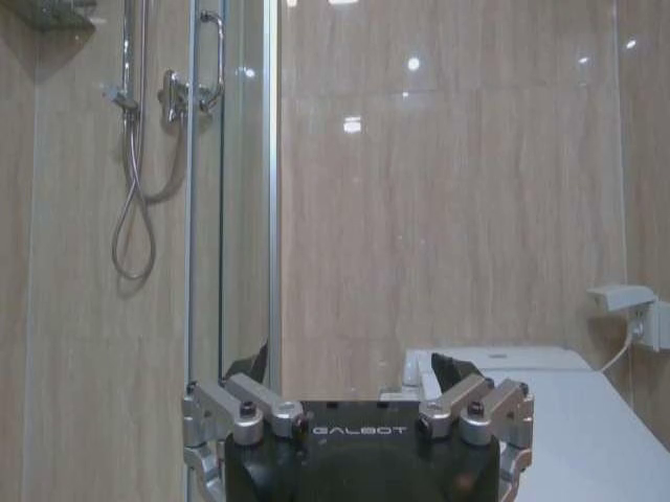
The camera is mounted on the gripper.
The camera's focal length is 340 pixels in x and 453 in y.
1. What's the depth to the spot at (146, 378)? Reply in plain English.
Somewhere near 0.930 m.
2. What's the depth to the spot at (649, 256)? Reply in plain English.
Somewhere near 0.846 m.
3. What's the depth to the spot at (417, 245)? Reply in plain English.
Somewhere near 0.894 m.
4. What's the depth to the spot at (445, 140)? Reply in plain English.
Somewhere near 0.919 m.
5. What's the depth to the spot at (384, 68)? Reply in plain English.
Somewhere near 0.953 m.
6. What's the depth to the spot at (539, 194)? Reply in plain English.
Somewhere near 0.884 m.
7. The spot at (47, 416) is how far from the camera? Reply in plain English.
0.935 m or so.
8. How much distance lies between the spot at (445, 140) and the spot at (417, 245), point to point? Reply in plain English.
Straight line: 0.232 m.
